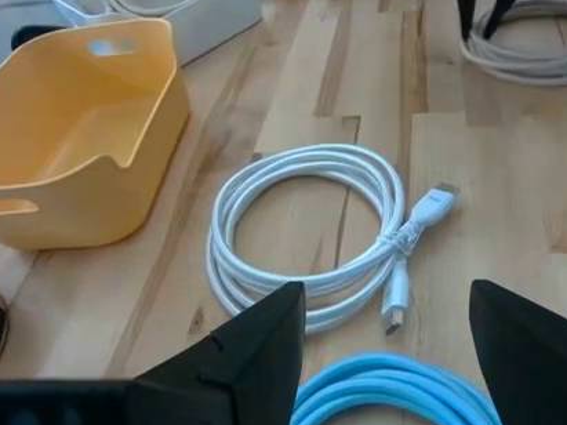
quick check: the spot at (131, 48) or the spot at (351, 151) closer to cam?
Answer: spot at (351, 151)
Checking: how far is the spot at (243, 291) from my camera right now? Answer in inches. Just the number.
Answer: 11.3
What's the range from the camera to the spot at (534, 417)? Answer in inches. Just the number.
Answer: 2.7
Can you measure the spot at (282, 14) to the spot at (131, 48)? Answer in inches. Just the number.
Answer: 7.9
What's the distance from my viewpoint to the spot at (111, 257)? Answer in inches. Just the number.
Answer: 13.5
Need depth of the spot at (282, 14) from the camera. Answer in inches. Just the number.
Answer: 21.4
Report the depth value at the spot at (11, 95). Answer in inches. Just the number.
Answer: 16.2
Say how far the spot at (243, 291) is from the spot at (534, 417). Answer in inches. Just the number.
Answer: 9.0
